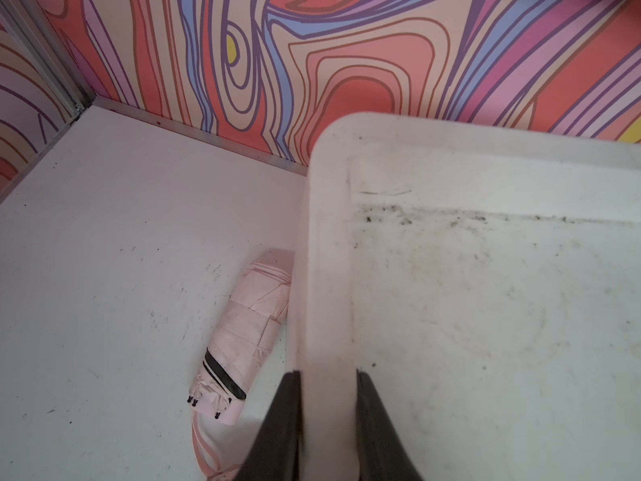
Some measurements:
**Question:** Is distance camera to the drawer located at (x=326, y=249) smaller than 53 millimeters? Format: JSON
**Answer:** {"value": false}

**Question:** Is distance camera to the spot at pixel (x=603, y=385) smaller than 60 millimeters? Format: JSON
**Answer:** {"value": false}

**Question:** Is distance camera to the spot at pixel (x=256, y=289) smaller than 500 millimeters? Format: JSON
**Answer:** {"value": true}

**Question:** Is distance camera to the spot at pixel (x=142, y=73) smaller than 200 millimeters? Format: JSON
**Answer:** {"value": false}

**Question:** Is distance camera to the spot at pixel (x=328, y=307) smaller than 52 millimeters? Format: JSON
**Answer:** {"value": false}

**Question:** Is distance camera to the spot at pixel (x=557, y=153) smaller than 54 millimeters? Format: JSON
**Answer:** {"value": false}

